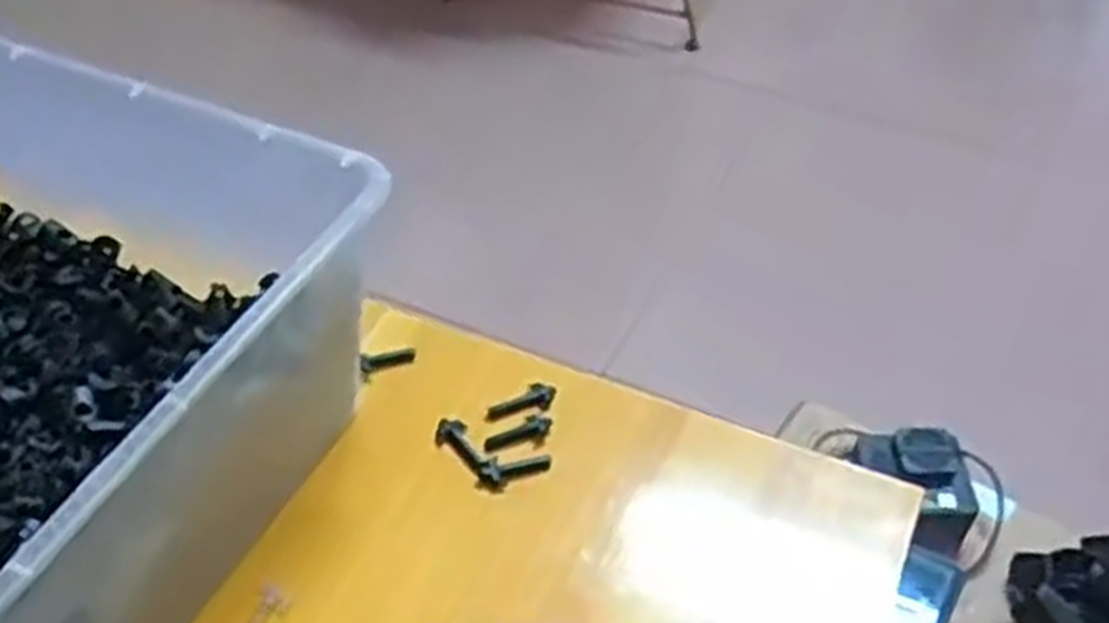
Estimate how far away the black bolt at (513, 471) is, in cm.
56.4
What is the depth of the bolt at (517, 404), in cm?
59.5
